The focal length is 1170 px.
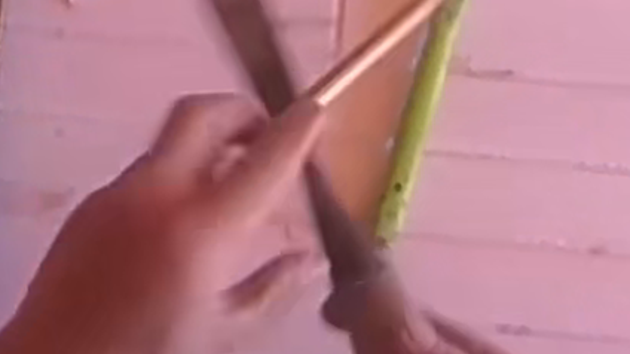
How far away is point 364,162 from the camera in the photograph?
2.394ft

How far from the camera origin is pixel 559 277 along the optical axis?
73.6cm

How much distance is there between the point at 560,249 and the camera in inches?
29.02

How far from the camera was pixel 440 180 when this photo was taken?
73.3cm

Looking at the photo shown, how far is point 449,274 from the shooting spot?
0.729m

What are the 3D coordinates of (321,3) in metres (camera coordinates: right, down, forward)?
(0.004, -0.110, 0.755)

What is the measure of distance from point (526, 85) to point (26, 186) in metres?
0.318

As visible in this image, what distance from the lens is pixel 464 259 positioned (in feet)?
2.402

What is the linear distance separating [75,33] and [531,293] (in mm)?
333

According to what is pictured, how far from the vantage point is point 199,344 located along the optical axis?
0.435 metres

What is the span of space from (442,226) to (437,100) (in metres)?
0.079

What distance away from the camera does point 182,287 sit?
43.2cm

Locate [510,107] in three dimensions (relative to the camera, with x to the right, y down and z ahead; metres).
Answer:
(0.124, -0.044, 0.742)

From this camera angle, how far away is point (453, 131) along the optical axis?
2.413 ft

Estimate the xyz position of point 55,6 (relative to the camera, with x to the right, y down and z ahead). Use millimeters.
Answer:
(-165, -108, 754)
